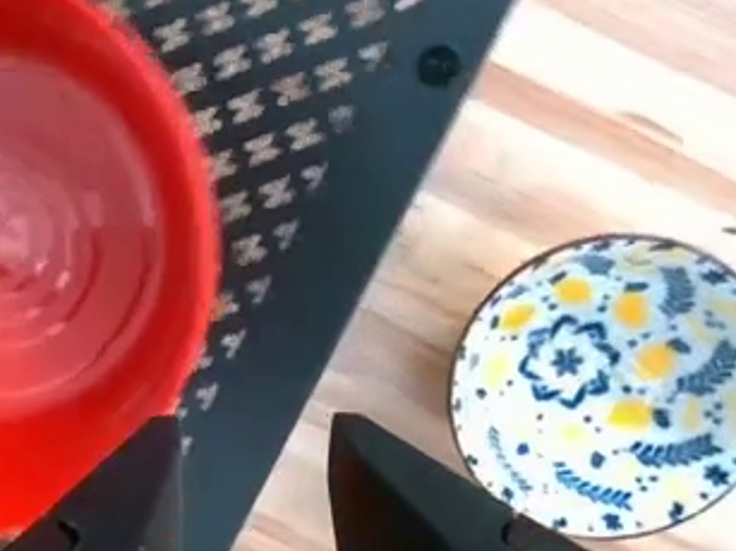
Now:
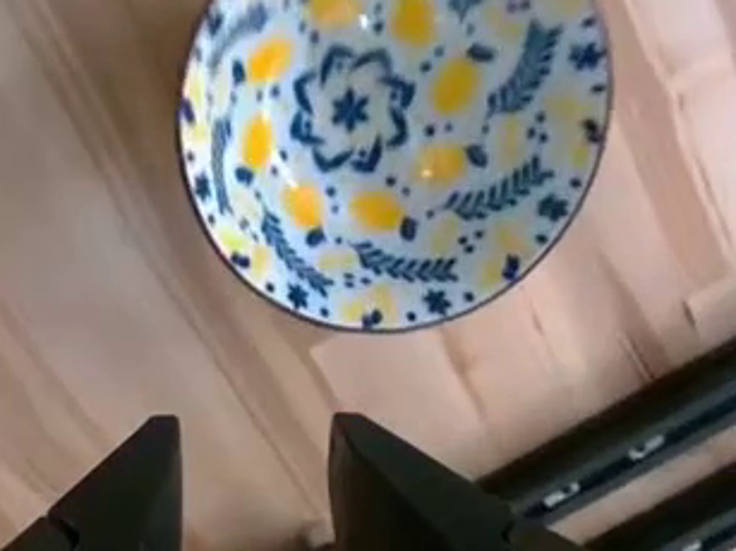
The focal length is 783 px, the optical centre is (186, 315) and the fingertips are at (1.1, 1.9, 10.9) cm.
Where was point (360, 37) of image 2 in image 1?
[587, 312]
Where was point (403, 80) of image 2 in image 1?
[612, 347]
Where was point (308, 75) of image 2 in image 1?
[540, 330]
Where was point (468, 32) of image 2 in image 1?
[672, 329]
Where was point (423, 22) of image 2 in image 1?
[637, 313]
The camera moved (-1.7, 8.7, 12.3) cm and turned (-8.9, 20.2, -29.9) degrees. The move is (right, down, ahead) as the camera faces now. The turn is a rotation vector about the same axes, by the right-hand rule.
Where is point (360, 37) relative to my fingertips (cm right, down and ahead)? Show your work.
Match in image 1: (587, 312)
Lens distortion: small
Corrected for the turn = (587, 312) rotated by (8.9, -20.2, 29.9) degrees = (275, 314)
Shift in y = 314 - 37 = 277 px
Pixels from centre = 314 - 315 = -1 px
Depth = (focal length * move down - pixels from centre * move ahead) / shift = (783 * 8.7 - (-1) * 12.3) / 277 = (6812.1 - (-12.3)) / 277 = 6824.4 / 277 = 24.6 cm
Right of the camera = (x - centre x) * depth / focal length = (360 - 186) * 24.6 / 783 = 5.5 cm
Down from the camera = (y - centre y) * depth / focal length = (37 - 315) * 24.6 / 783 = -8.7 cm
Offset = (right, down, depth) - fingertips = (5.5, -8.7, 24.6) - (1.1, 1.9, 10.9) = (4.4, -10.6, 13.7) cm
Between the fingers? no
